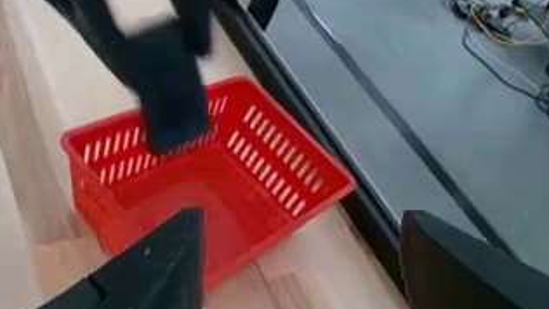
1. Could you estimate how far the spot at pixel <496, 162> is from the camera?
2.34 metres, roughly.
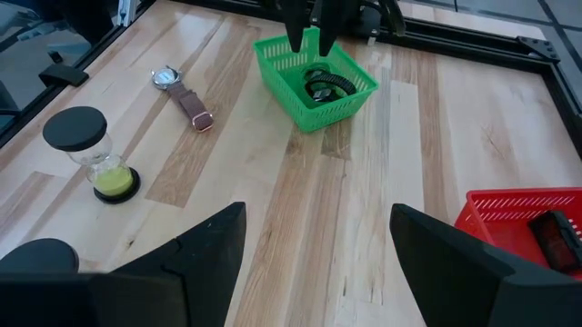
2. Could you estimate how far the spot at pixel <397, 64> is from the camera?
0.51 metres, roughly.
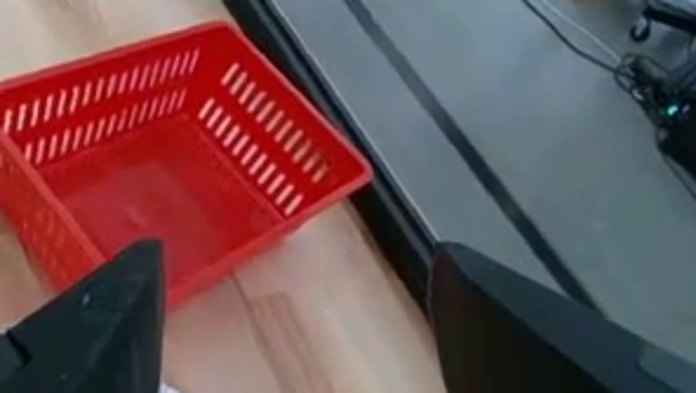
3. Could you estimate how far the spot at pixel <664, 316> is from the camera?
2.16 metres, roughly.
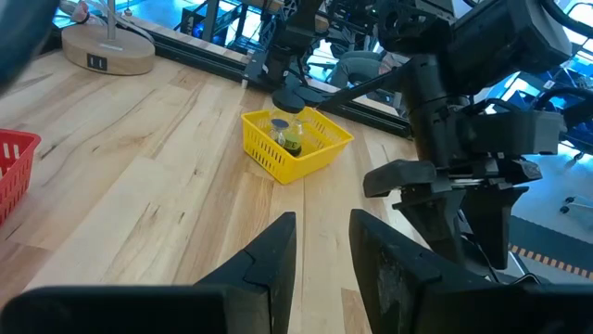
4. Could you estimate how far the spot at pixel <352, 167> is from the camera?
0.53 metres, roughly.
